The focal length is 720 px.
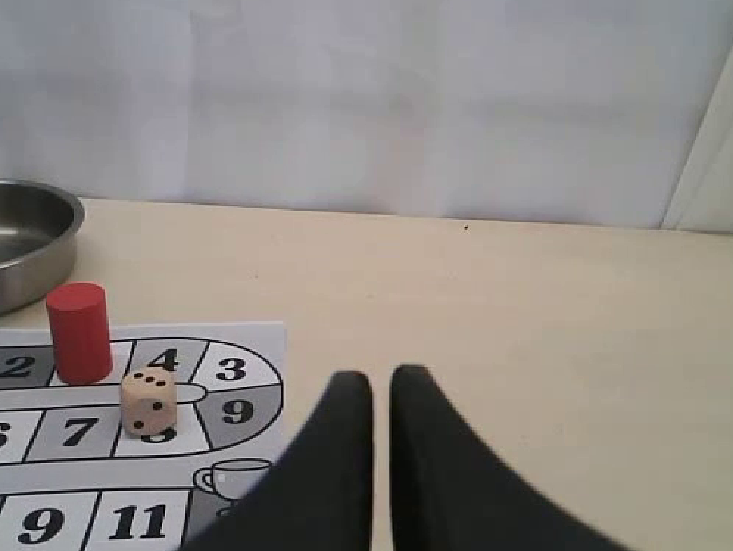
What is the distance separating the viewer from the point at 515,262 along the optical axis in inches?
25.38

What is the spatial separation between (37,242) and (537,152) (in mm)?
456

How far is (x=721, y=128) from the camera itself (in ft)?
2.230

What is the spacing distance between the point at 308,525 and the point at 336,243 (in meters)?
0.583

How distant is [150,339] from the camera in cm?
49.8

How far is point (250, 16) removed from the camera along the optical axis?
62.5 centimetres

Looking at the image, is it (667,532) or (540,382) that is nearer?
(667,532)

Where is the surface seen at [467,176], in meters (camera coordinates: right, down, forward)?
(0.098, -0.097, 0.704)

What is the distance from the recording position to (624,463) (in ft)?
1.387

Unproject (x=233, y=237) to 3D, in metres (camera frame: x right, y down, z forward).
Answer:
(-0.120, -0.034, 0.650)

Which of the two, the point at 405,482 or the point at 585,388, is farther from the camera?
the point at 585,388

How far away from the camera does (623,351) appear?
1.732 ft

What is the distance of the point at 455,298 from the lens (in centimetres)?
58.1

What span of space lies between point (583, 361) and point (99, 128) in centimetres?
47.7

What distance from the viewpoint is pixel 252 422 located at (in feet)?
1.410

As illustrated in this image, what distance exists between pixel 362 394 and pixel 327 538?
0.038 metres

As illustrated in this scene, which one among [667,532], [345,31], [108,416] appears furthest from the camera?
[345,31]

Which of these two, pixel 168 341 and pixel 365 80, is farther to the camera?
pixel 365 80

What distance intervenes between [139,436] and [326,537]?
0.371 meters

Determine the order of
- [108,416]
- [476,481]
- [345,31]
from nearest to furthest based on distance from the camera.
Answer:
1. [476,481]
2. [108,416]
3. [345,31]

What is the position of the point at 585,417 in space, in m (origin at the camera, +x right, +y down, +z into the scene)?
(0.135, 0.088, 0.457)

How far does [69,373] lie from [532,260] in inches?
15.52

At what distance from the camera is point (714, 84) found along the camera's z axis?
658mm
